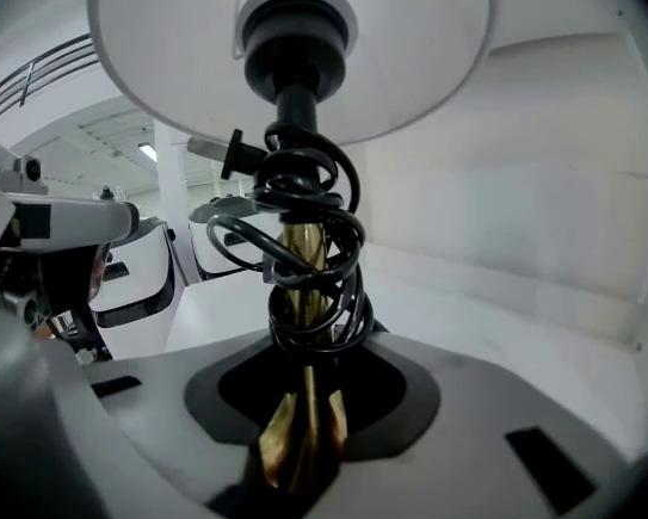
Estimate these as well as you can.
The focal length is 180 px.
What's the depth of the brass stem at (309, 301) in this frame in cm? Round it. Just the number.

8

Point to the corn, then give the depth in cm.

corn not found

